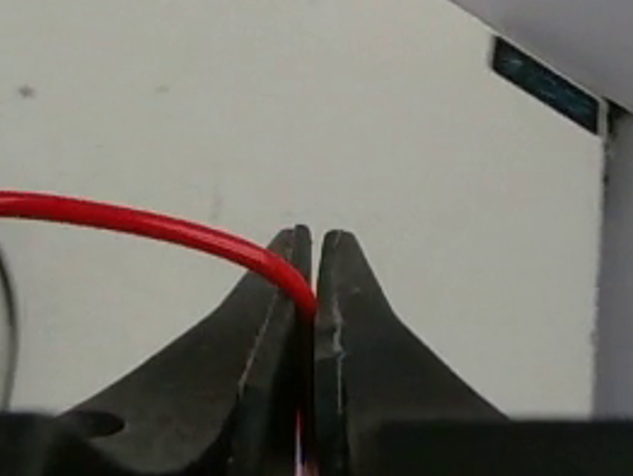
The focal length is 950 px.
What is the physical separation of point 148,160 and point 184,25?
8.8 centimetres

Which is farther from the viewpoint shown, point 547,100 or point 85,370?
point 547,100

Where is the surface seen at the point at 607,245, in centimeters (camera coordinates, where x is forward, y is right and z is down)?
(72.0, 22.3, 0.5)

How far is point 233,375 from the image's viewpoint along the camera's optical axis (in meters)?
0.090

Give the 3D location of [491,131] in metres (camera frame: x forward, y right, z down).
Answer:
(0.636, 0.119, -0.073)

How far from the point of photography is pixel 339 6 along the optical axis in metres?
0.594

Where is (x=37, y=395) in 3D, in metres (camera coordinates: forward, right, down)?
(0.426, -0.122, 0.068)

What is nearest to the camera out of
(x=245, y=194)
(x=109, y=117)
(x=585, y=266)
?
(x=109, y=117)

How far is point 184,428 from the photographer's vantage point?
75 millimetres

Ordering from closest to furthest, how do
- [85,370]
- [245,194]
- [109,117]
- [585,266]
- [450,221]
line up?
[85,370], [109,117], [245,194], [450,221], [585,266]

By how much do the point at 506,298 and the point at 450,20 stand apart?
0.198m

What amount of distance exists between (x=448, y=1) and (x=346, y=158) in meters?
0.171

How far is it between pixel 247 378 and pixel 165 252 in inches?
15.61

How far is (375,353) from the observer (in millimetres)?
95

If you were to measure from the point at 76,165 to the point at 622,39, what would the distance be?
401mm

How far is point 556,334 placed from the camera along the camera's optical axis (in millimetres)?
609

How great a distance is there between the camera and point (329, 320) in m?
0.106

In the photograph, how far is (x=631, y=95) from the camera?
70.8cm

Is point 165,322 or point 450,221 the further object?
point 450,221

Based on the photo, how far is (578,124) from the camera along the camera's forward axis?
69.0 cm

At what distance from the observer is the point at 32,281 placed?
439mm

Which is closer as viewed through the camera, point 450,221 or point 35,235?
point 35,235

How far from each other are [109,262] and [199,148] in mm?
83
